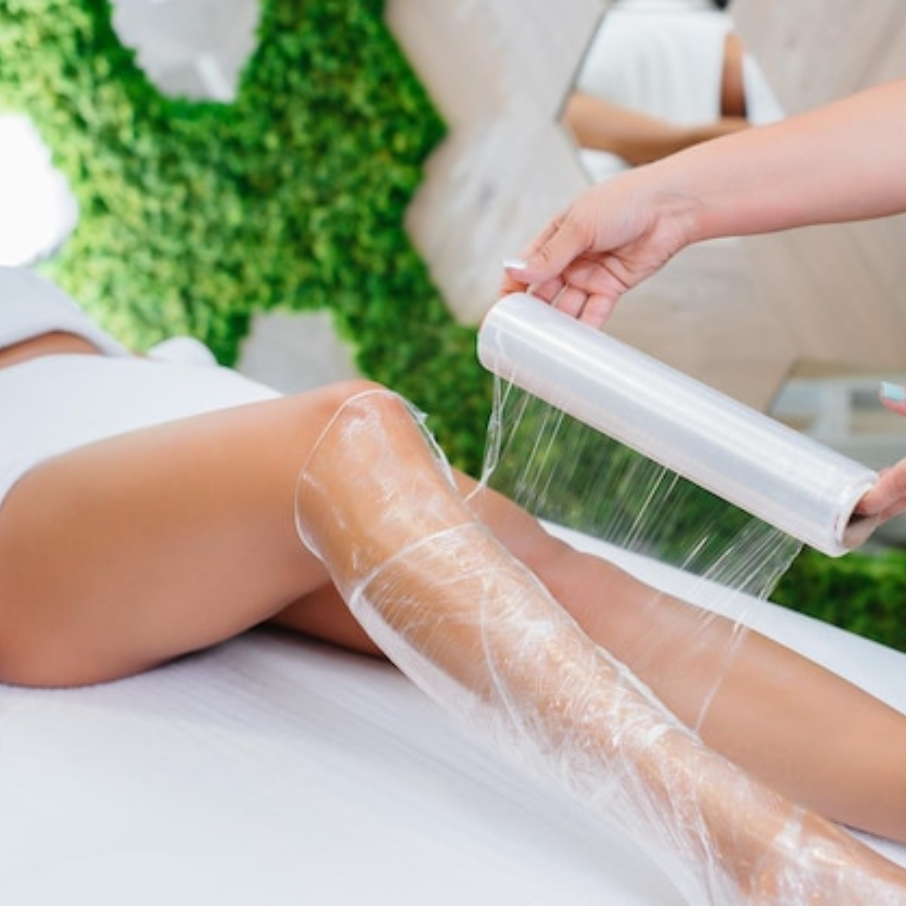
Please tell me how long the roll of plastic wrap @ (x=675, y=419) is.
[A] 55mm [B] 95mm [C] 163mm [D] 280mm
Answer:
[D]
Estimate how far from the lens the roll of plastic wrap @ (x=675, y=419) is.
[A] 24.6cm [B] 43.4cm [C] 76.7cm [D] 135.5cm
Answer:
[D]
